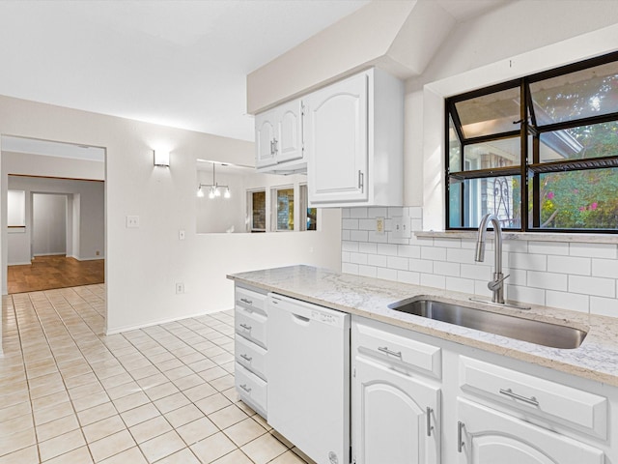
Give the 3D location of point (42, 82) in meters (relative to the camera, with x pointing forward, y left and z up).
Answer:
(2.82, 2.22, 1.24)

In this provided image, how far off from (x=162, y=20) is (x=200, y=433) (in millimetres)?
2432

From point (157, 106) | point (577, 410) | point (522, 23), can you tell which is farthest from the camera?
point (157, 106)

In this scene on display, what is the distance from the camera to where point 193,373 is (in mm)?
2754

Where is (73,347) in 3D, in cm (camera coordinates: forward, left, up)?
(332, 230, -113)

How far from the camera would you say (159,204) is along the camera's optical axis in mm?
4008

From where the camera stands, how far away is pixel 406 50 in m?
1.85

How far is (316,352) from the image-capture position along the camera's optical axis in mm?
1624

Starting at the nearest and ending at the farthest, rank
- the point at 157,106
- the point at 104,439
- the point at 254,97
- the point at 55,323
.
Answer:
the point at 104,439 → the point at 254,97 → the point at 157,106 → the point at 55,323

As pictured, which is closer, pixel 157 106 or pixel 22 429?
pixel 22 429

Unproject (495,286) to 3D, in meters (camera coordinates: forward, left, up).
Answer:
(1.58, -0.87, -0.25)

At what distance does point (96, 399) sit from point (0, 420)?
0.50 meters

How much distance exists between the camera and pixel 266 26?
2.08 metres

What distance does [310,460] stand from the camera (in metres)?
1.77

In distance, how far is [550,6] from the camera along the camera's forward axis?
1.56 m

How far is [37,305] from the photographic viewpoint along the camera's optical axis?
15.8 ft

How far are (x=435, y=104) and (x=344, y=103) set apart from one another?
1.94 ft

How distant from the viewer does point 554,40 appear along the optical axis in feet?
5.07

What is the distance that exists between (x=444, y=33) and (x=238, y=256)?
3.66 meters

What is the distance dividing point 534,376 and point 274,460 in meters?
1.37

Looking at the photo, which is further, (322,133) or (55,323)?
(55,323)

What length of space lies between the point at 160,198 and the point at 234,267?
1332 mm

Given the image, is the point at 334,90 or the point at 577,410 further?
the point at 334,90
